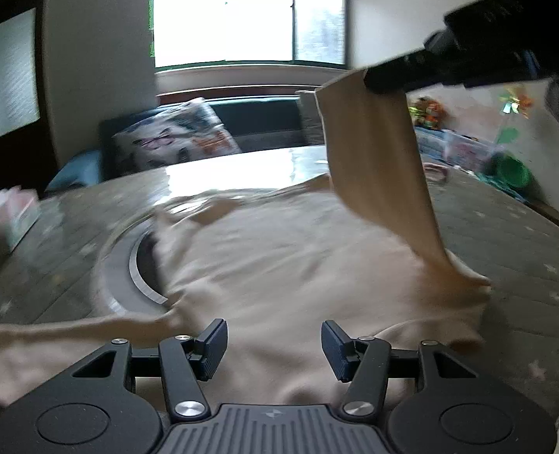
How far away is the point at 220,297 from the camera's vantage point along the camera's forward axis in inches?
9.58

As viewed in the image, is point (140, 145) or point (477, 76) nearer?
point (477, 76)

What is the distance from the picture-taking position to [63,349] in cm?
17.1

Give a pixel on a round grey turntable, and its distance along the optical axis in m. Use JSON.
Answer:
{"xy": [128, 269], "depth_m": 0.279}

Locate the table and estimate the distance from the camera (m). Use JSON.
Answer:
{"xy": [507, 230], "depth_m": 0.366}

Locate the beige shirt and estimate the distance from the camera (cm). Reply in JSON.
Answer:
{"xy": [273, 261], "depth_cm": 29.1}

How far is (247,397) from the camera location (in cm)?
15.7

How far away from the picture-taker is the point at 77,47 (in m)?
1.283

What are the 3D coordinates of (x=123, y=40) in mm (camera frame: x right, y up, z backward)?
(-1012, 1271, -1426)

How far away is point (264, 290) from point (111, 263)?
0.180 m

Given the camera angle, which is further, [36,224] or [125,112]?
[125,112]

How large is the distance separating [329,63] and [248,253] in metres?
3.240

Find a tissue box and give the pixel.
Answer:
(20, 220)

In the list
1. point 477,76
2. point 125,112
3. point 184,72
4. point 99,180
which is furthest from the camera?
point 184,72

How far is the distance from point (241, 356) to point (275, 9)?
321.1 cm

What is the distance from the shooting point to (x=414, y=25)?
195.9 cm

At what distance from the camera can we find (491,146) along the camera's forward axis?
156.1cm

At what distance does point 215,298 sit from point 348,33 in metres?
3.547

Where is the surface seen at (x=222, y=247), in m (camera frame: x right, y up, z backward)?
(-0.063, -0.022, -0.313)

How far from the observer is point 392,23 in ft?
7.103

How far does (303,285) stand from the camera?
10.14 inches
